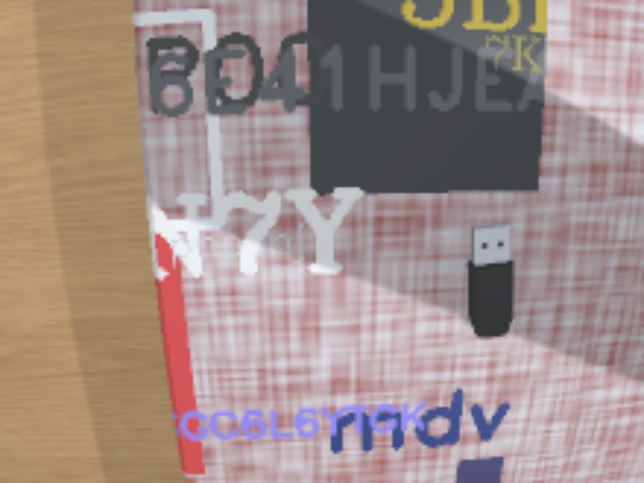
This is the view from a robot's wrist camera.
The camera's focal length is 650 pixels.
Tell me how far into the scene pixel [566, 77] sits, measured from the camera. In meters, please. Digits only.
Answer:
0.190
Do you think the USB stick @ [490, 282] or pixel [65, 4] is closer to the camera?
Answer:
USB stick @ [490, 282]
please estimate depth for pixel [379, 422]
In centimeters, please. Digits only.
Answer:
22.7
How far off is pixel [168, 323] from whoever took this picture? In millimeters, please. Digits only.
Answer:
209
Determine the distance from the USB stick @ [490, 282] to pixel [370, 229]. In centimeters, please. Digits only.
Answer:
4.2
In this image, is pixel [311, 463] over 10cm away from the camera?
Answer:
yes
